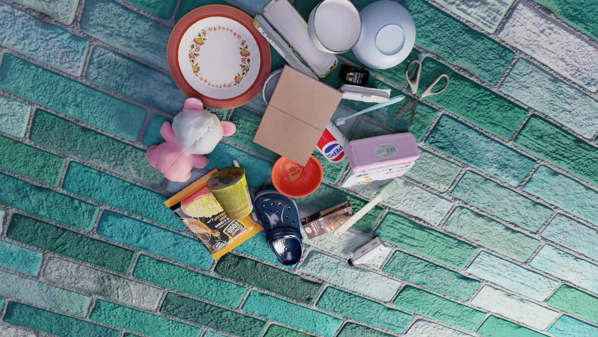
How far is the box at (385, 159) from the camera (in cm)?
106.8
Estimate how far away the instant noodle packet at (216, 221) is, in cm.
113.1
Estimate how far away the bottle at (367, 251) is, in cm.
122.3
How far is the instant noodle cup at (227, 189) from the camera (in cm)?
106.3
